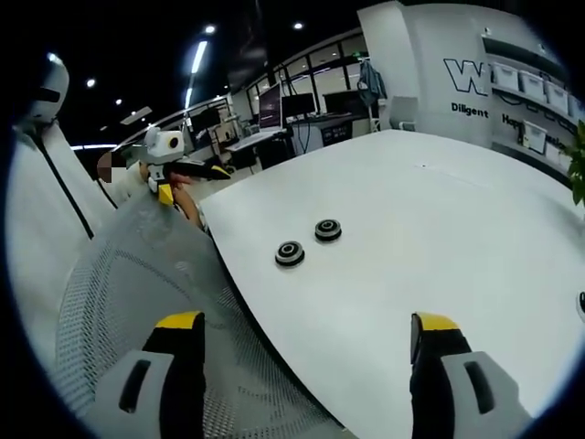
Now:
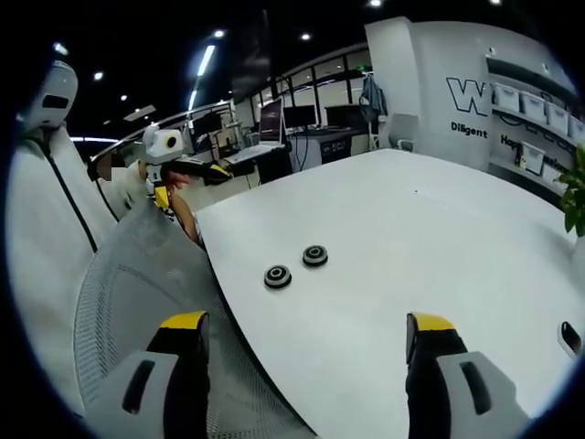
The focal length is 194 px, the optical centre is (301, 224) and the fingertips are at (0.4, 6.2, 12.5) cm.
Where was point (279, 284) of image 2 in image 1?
[291, 262]
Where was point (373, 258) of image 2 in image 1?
[388, 230]
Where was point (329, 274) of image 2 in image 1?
[343, 249]
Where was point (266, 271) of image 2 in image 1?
[277, 248]
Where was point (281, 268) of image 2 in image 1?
[292, 244]
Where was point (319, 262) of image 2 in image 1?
[332, 236]
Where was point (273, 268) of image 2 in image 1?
[285, 244]
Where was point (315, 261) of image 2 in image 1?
[328, 234]
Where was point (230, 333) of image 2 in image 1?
[240, 319]
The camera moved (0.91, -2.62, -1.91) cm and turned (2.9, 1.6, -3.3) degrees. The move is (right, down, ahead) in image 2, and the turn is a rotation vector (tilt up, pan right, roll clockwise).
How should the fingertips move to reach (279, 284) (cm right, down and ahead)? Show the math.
In image 1: (291, 262)
Lens distortion: too large to triangulate
Estimated depth ≈ 28.9 cm
Right of the camera ≈ -3.5 cm
Down from the camera ≈ 9.3 cm
From the fingertips = (right, down, depth) − fingertips = (-3.5, 9.3, 28.9) − (0.4, 6.2, 12.5) = (-3.9, 3.1, 16.4) cm
If I closed now, would that point be between the fingertips? no
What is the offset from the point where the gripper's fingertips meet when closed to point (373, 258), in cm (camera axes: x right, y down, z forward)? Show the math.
In image 1: (388, 230)
Lens distortion: too large to triangulate
Estimated depth ≈ 32.2 cm
Right of the camera ≈ 12.6 cm
Down from the camera ≈ 5.9 cm
From the fingertips = (right, down, depth) − fingertips = (12.6, 5.9, 32.2) − (0.4, 6.2, 12.5) = (12.2, -0.3, 19.7) cm
If I closed now, would that point be between the fingertips? no
